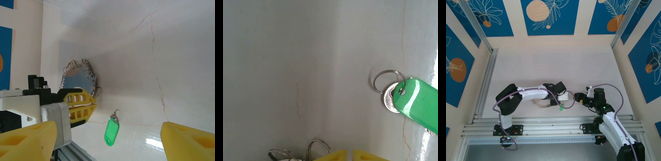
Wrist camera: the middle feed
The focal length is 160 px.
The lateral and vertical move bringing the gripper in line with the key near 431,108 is 47 mm right and 26 mm up.
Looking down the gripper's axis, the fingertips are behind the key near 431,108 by 12 mm.
